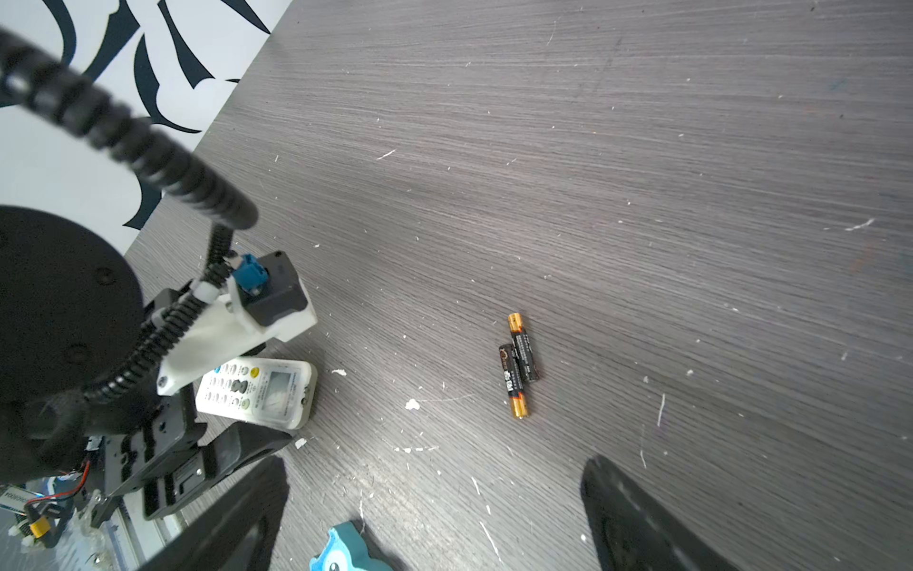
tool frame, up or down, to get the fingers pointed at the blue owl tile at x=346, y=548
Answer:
Down.
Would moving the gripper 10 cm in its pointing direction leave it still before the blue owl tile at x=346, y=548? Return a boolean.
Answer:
False
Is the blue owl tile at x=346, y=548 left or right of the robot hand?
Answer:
Left.
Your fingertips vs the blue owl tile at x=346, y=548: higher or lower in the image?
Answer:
Higher.
